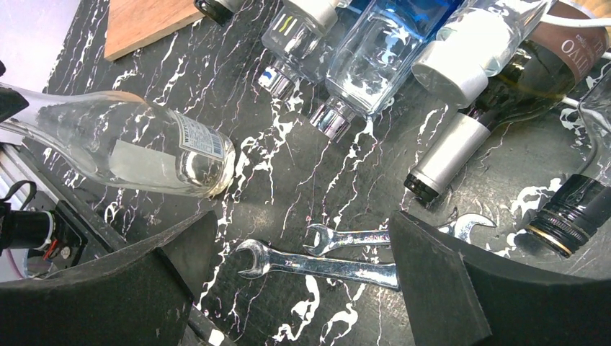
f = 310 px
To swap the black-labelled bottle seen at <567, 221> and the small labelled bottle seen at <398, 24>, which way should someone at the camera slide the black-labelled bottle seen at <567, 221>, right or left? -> left
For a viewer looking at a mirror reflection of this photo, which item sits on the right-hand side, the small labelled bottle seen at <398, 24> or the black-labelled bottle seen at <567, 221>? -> the small labelled bottle
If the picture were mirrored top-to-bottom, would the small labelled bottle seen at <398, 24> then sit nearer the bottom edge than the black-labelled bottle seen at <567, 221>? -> yes
